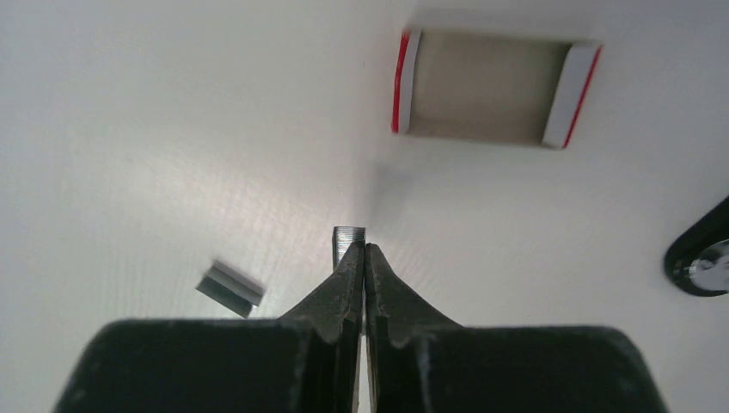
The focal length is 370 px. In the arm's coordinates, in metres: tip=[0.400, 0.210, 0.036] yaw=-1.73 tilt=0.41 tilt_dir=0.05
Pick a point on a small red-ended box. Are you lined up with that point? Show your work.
Small red-ended box: at (494, 75)
Where the gripper would land: (368, 217)
Error right in the picture ≈ 0.047 m
Error up in the picture ≈ 0.064 m
Picture right, in the arm's axes = (cos(yaw), sin(yaw)) = (cos(-1.73), sin(-1.73)) = (-0.159, -0.987)
Picture up, in the arm's axes = (-sin(yaw), cos(yaw)) = (0.987, -0.159)
Move = error right × picture right + error up × picture up = 0.047 × (-0.159, -0.987) + 0.064 × (0.987, -0.159) = (0.056, -0.057) m
Target = tip + move = (0.400, 0.210) + (0.056, -0.057) = (0.456, 0.153) m
Distance to move = √(0.056² + (-0.057)²) = 0.080 m
Lined up (within 0.02 m)? 0.080 ≥ 0.02, so no
